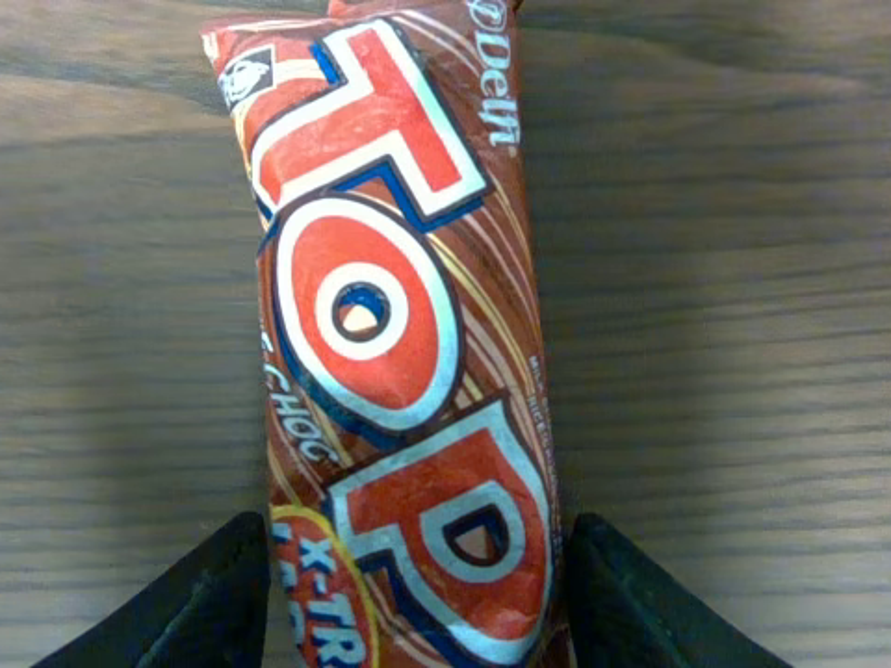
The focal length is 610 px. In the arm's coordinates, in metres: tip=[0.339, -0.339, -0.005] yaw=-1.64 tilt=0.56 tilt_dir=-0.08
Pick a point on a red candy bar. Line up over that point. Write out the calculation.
Red candy bar: pixel (372, 91)
Going straight down, the gripper lands at: (406, 548)
Error right in the image: about -0.005 m
Error up in the image: about 0.064 m
Image right, in the arm's axes = (cos(yaw), sin(yaw)) = (cos(-1.64), sin(-1.64)) = (-0.069, -0.998)
Image up, in the arm's axes = (-sin(yaw), cos(yaw)) = (0.998, -0.069)
Move = error right * image right + error up * image up = -0.005 * (-0.069, -0.998) + 0.064 * (0.998, -0.069) = (0.064, 0.001) m
New position = tip + move = (0.339, -0.339) + (0.064, 0.001) = (0.403, -0.338) m
Length of the move = sqrt(0.064^2 + 0.001^2) = 0.064 m
Lined up to begin with (within 0.02 m)? 0.064 >= 0.02, so no
